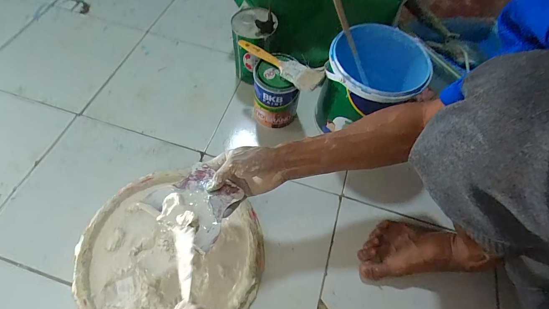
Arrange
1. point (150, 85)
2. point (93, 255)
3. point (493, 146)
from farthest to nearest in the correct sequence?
1. point (150, 85)
2. point (93, 255)
3. point (493, 146)

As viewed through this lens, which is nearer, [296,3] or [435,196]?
[435,196]

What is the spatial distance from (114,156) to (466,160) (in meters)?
0.608

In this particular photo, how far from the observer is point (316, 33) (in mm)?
795

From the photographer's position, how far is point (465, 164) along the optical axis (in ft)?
0.687

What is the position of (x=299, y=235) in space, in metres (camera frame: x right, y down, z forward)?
(0.046, 0.151, 0.530)

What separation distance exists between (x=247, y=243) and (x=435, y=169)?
35.2 cm

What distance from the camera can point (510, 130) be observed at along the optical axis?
0.592 ft

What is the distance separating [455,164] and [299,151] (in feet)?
0.730

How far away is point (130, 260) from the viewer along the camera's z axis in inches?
19.07

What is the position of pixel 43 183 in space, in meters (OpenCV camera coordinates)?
(-0.452, 0.056, 0.555)

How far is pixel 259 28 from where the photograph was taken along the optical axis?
586 mm

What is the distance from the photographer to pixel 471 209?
231 millimetres

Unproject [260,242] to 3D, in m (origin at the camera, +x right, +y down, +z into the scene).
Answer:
(-0.026, 0.157, 0.505)

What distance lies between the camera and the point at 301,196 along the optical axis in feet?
1.866

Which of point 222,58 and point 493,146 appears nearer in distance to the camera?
point 493,146

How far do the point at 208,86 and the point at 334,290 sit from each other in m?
0.538

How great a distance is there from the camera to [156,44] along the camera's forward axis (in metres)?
0.747

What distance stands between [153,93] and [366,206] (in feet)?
1.820

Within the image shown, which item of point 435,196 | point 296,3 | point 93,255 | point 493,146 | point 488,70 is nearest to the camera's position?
point 493,146

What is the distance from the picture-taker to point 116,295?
0.465m

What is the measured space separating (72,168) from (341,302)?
576mm

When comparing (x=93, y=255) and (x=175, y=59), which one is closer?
(x=93, y=255)
